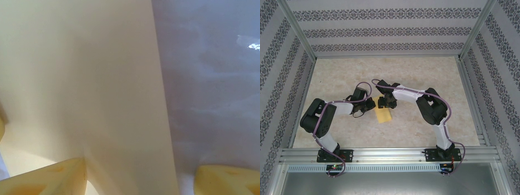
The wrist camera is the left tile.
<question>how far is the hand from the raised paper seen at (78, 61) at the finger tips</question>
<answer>5.3 cm.</answer>
